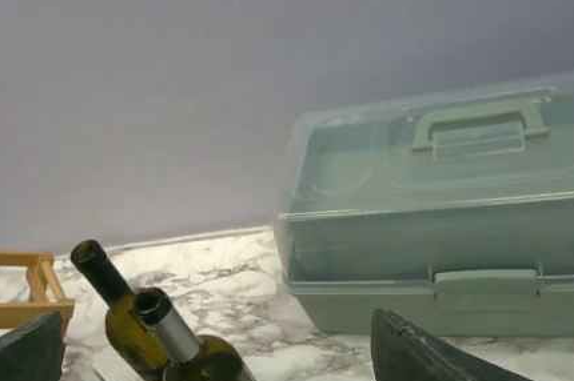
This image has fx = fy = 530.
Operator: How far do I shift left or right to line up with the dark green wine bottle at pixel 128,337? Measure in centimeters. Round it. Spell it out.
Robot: ten centimetres left
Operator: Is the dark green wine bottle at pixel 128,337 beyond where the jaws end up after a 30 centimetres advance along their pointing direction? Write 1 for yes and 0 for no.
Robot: 0
